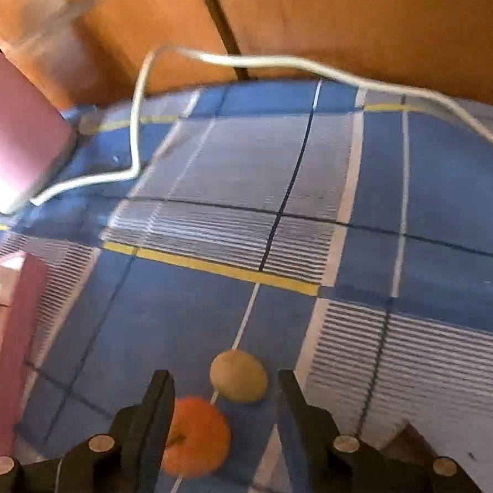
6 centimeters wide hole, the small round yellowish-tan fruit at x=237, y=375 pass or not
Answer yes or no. Yes
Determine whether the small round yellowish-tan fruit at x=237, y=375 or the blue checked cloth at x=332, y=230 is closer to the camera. small round yellowish-tan fruit
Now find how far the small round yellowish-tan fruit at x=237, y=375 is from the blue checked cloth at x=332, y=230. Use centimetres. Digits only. 10.2
